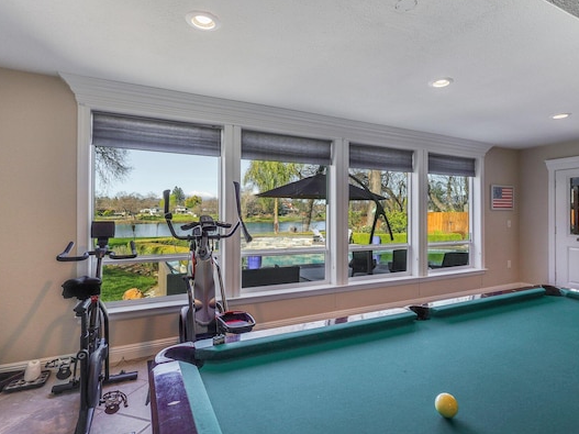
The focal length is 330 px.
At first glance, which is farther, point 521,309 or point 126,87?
point 126,87

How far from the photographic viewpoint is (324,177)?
3.88m

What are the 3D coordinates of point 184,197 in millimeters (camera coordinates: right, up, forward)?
(-1013, 193, 3254)

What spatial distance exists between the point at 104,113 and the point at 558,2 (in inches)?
124

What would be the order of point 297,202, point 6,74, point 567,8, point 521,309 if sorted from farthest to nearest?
point 297,202
point 6,74
point 521,309
point 567,8

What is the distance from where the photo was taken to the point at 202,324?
2.57m

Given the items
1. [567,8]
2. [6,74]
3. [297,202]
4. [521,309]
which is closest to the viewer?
[567,8]

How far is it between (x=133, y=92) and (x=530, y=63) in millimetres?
3138

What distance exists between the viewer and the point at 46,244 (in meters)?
2.74

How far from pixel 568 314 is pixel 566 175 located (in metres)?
4.07

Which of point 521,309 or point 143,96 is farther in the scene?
point 143,96

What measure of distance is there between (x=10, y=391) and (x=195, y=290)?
4.47 ft

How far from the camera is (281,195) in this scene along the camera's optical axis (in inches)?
144

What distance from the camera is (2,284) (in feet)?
8.59

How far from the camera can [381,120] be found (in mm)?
3789

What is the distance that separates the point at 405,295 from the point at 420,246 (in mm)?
674

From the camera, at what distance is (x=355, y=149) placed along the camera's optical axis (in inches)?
157

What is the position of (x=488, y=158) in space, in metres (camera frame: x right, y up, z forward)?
(3.14, 0.92, 4.98)

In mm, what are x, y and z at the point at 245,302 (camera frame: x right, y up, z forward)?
(-430, -856, 3335)

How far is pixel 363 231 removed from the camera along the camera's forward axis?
13.6ft

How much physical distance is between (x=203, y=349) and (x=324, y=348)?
49 centimetres

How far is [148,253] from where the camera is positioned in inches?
124
